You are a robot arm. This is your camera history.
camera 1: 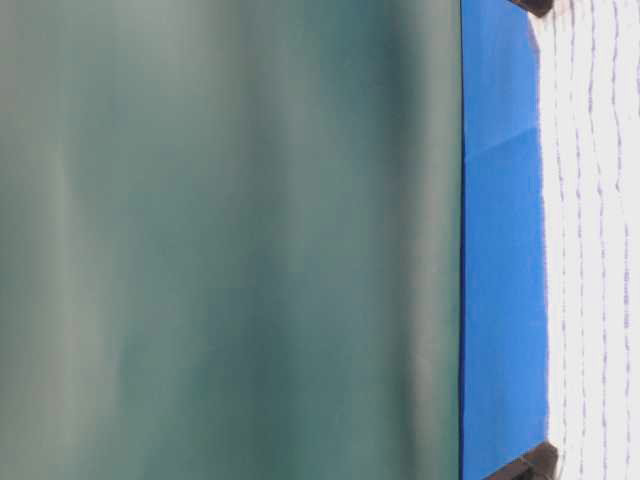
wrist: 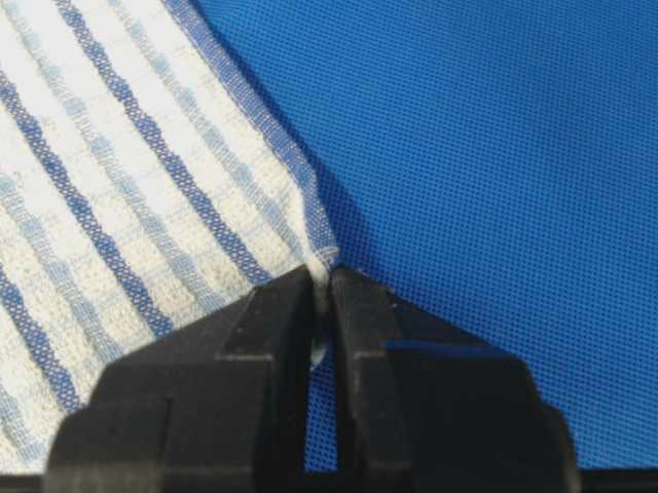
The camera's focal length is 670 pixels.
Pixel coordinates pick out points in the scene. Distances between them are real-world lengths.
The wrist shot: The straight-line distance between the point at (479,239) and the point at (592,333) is 3.4 cm.
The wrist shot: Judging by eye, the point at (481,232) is 16.2 cm from the camera.
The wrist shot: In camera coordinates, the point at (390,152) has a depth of 16.7 cm.
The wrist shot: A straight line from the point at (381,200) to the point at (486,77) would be 4.4 cm long.
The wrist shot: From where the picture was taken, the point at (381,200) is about 16.3 cm away.
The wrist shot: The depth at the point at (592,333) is 15.7 cm.
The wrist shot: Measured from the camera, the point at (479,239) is 16.2 cm away.
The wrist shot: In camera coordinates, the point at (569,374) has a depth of 15.4 cm.
